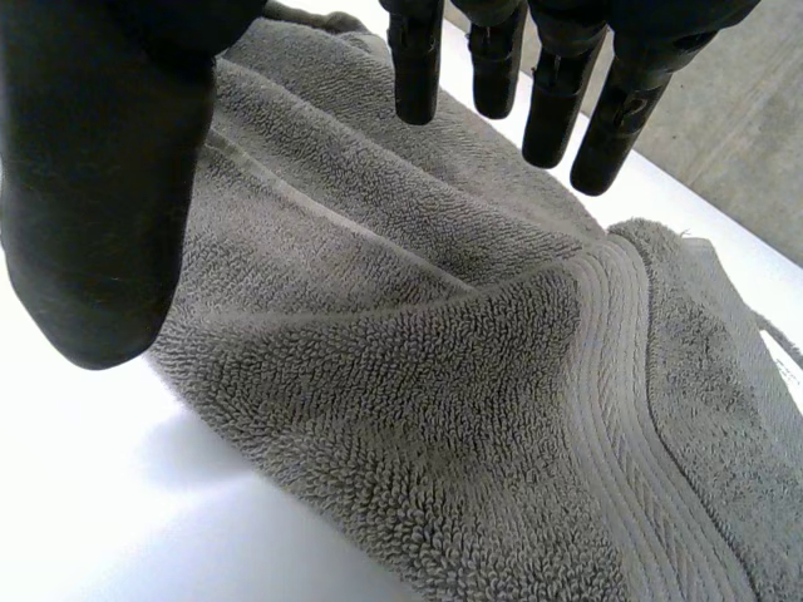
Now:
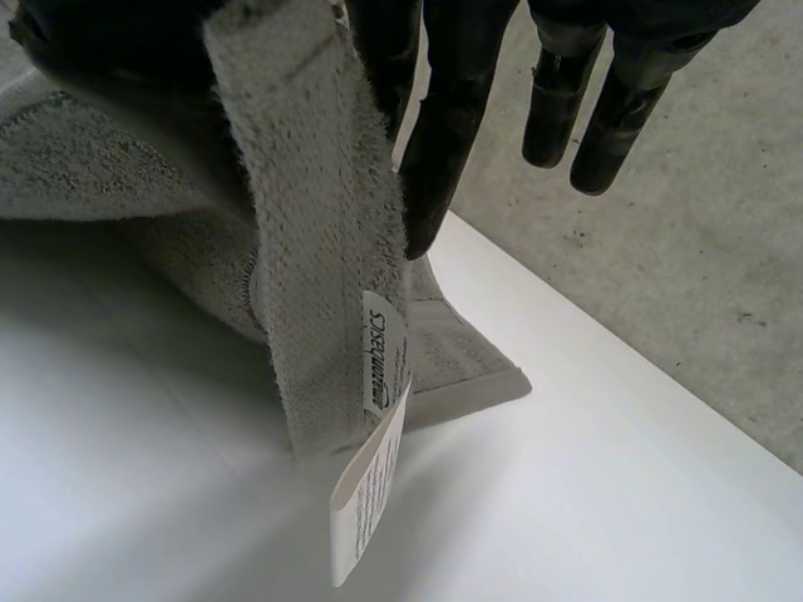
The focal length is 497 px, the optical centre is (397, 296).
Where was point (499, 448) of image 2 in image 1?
out of view
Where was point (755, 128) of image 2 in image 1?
out of view
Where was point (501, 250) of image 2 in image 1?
[787, 259]
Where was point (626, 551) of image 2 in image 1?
out of view
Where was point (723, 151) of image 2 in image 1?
out of view
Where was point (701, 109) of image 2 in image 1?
out of view
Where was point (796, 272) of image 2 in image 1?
out of view
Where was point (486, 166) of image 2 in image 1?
[776, 150]
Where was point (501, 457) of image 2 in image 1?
out of view
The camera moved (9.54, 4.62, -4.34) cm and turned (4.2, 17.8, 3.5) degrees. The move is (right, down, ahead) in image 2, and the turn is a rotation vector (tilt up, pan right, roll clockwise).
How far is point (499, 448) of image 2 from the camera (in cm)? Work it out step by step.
In image 1: out of view, so can't triangulate
Estimated depth: about 35.5 cm
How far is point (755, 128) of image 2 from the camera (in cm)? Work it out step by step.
In image 1: out of view, so can't triangulate
Estimated depth: about 52.4 cm
